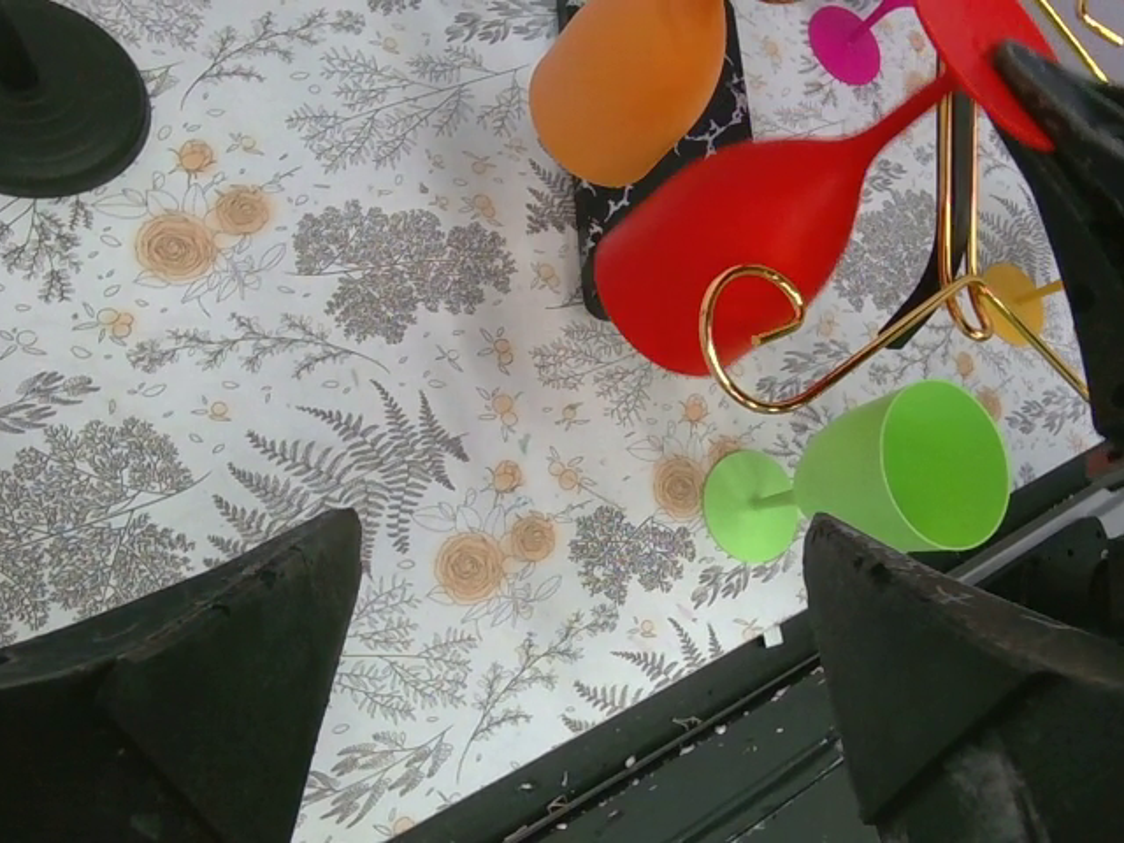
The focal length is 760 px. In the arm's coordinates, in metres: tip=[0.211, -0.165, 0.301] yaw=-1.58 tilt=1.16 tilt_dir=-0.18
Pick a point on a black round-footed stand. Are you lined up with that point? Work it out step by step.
Black round-footed stand: pixel (16, 83)
Spot straight below the gripper: (380, 587)
Error right in the image ~ -0.199 m
Error up in the image ~ 0.240 m
Image right, in the arm's axes = (cos(yaw), sin(yaw)) = (cos(-1.58), sin(-1.58)) = (-0.009, -1.000)
Image up, in the arm's axes = (-sin(yaw), cos(yaw)) = (1.000, -0.009)
Move = error right * image right + error up * image up = -0.199 * (-0.009, -1.000) + 0.240 * (1.000, -0.009) = (0.242, 0.197) m
New position = tip + move = (0.211, -0.165) + (0.242, 0.197) = (0.453, 0.032) m
Distance to move = sqrt(0.242**2 + 0.197**2) = 0.312 m
Lined up (within 0.02 m)? 0.312 >= 0.02, so no
